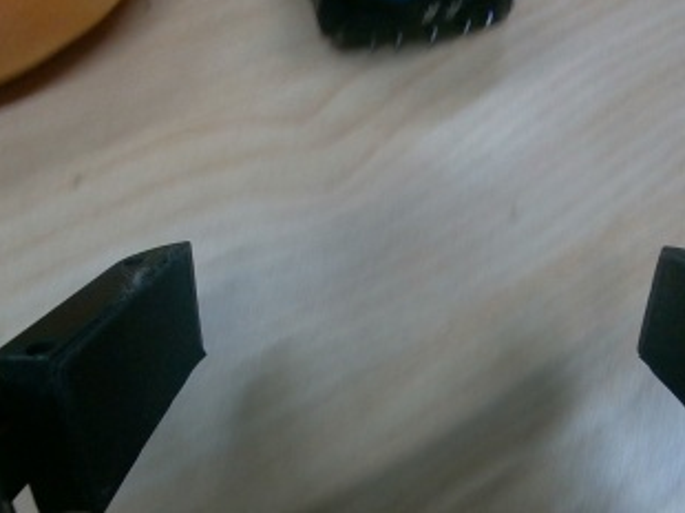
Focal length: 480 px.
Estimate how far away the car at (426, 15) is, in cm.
15.7
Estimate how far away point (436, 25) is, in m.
0.155
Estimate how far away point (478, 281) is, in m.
0.124
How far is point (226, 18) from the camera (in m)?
0.163
